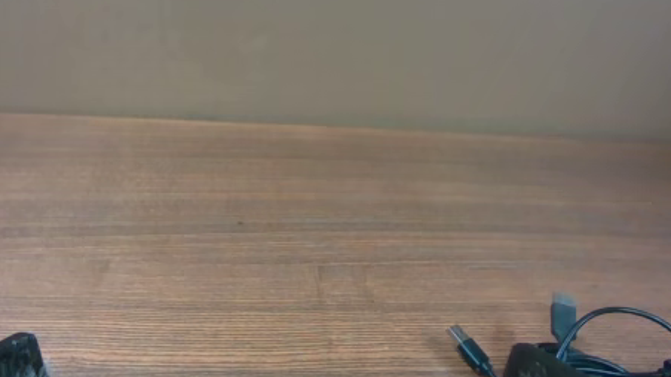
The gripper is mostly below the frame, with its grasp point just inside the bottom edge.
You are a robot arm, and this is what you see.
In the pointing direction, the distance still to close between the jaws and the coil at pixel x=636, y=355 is 18.0 centimetres.
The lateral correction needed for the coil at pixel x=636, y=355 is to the right.
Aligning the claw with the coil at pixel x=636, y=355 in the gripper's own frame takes 25.0 centimetres right and 17.8 centimetres down.
